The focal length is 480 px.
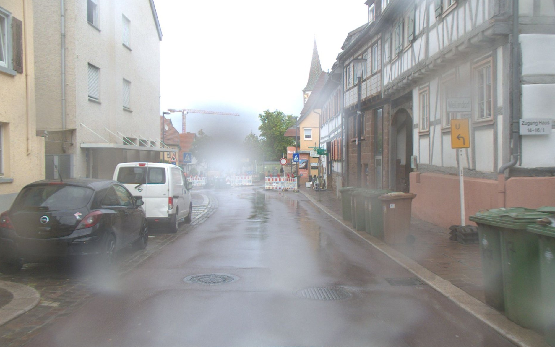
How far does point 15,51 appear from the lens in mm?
12973

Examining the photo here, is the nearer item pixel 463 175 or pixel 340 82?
pixel 463 175

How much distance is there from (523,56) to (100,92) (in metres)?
16.0

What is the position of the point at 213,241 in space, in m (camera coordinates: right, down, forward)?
(-1.50, 1.52, 11.18)

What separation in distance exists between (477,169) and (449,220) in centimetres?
203

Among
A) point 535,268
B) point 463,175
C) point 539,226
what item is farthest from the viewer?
point 463,175

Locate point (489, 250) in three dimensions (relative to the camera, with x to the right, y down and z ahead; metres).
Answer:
(2.45, 0.85, 5.48)

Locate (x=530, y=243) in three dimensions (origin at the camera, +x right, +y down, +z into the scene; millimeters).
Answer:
(2456, 646, 4609)

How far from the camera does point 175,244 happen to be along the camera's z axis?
1085cm

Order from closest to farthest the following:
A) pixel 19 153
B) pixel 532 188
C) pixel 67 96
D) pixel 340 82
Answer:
1. pixel 532 188
2. pixel 19 153
3. pixel 67 96
4. pixel 340 82

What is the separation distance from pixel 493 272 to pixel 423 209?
9757mm

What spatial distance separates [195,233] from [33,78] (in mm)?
6531

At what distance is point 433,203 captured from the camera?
14.1 m

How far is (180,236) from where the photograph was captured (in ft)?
41.7

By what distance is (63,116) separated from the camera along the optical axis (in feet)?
56.5

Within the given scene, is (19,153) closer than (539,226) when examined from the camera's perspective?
No

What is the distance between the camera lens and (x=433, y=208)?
555 inches

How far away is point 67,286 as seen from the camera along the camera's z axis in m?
7.00

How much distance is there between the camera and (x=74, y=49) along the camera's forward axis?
1719 centimetres

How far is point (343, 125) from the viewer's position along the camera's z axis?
27404 mm

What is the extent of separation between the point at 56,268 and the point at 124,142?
13887mm

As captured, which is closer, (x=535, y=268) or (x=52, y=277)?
(x=535, y=268)

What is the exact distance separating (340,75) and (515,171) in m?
18.8
